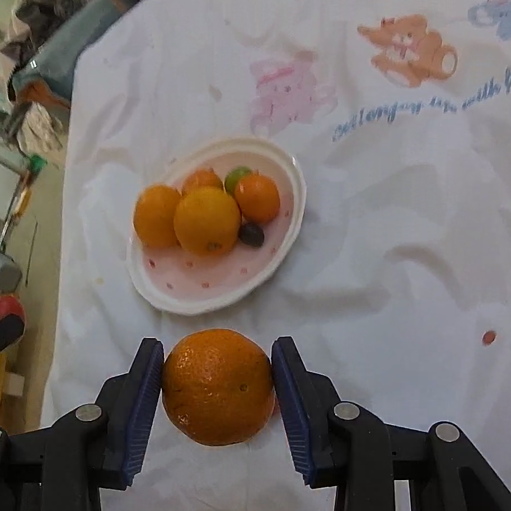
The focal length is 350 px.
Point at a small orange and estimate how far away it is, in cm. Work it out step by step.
Pixel: (257, 196)
Opposite edges: (246, 174), (270, 221)
Size in the image = sqrt((270 - 246)^2 + (221 - 174)^2) = 53 px
Physical size: about 4.7 cm
Distance = focal length * physical size / size in the image = 350 * 4.7 / 53 = 31.0 cm
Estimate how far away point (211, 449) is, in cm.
24.2
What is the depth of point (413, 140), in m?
0.243
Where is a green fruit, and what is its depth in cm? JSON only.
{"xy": [232, 179], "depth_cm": 33.5}
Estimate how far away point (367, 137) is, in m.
0.275
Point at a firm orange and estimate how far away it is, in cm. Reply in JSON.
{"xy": [217, 373], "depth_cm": 10.8}
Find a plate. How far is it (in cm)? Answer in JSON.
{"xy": [179, 282], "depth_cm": 33.8}
